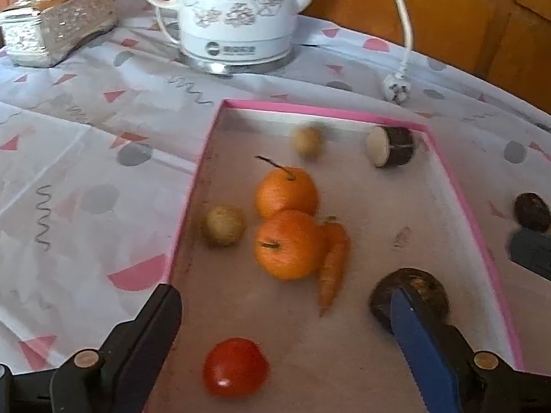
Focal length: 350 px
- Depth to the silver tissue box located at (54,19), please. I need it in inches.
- 13.7 in
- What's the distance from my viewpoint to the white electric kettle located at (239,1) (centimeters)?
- 32.2 cm
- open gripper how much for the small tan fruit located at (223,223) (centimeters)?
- 2.5 cm
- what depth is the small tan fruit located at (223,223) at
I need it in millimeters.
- 196 mm
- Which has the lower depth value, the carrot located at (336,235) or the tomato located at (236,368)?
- the tomato
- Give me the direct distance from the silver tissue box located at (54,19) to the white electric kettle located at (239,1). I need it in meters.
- 0.267 m
